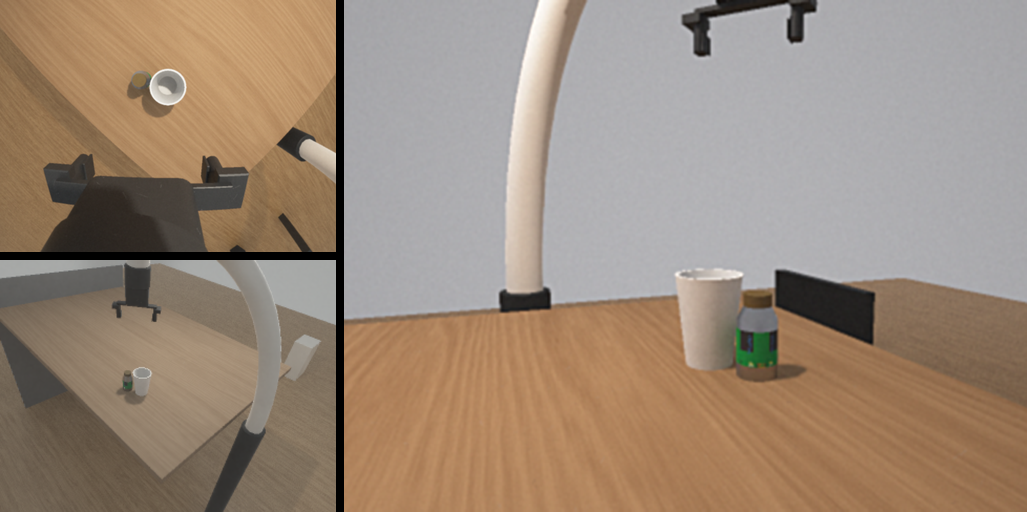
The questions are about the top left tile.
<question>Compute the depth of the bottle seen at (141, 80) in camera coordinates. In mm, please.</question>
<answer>about 416 millimeters</answer>
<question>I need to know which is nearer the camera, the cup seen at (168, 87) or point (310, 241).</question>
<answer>the cup seen at (168, 87)</answer>
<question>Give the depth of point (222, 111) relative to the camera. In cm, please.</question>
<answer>about 52.1 centimeters</answer>
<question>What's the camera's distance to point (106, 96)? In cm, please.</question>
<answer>about 50.9 centimeters</answer>
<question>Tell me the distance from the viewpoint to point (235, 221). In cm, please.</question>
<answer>about 161.4 centimeters</answer>
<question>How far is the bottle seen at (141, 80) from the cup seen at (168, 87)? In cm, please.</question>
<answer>about 10.3 centimeters</answer>
